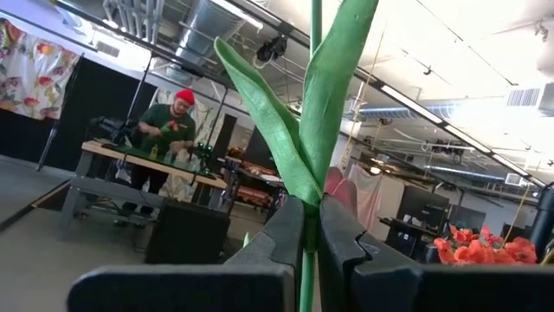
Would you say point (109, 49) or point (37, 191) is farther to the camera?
point (109, 49)

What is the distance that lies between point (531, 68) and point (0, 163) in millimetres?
6725

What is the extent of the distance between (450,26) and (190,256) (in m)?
3.587

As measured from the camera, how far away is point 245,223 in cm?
447.8

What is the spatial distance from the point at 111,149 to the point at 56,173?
196.8 cm

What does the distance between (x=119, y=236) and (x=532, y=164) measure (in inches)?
230.54

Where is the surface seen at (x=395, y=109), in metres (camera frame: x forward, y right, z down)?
(4.657, 1.928, -0.818)

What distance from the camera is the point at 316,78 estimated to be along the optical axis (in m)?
0.107

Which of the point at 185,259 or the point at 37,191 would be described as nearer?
the point at 185,259

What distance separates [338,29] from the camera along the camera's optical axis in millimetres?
108

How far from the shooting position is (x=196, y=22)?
4.134m

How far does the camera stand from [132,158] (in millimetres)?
2570

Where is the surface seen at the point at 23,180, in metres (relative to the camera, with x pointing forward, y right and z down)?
(3.526, -3.251, 0.279)

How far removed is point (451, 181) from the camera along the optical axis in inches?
205.54

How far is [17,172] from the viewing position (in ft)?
12.212

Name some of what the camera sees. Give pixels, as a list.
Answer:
- red cap (184, 95)

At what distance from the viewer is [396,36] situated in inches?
132.65

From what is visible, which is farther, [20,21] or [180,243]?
[20,21]
